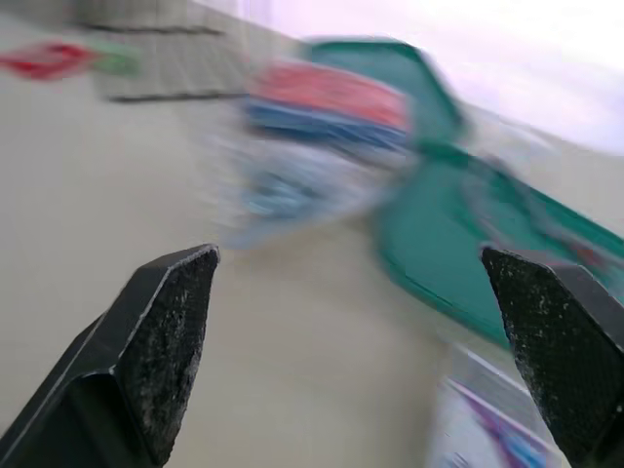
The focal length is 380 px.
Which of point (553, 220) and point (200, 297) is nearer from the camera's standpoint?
point (200, 297)

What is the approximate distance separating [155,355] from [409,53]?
2.175 feet

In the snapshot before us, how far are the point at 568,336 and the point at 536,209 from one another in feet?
1.22

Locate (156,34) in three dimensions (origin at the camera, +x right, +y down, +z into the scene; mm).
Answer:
(-229, -287, 542)

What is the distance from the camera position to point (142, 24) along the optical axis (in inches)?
21.25

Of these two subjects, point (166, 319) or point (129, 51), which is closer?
point (166, 319)

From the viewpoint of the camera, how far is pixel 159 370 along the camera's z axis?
65 millimetres

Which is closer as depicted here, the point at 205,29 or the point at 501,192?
the point at 501,192

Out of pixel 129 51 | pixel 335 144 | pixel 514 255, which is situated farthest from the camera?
pixel 129 51

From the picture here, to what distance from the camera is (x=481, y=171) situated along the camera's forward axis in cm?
40.8

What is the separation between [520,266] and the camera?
0.273ft

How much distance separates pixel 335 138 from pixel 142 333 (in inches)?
13.00

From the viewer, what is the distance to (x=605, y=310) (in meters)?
0.06

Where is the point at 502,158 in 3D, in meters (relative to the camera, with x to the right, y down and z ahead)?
(0.219, -0.088, 0.441)

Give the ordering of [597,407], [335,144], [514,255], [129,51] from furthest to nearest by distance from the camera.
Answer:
[129,51]
[335,144]
[514,255]
[597,407]

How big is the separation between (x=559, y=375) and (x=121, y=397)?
7.6cm

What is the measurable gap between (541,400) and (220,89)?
0.47m

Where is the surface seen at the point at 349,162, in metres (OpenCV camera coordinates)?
(0.030, -0.062, 0.329)

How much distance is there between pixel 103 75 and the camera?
428 millimetres

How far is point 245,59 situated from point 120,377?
0.57m

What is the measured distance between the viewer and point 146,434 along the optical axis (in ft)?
0.20

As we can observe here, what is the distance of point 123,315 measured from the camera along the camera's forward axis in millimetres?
62

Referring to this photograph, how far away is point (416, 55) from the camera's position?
0.61 m
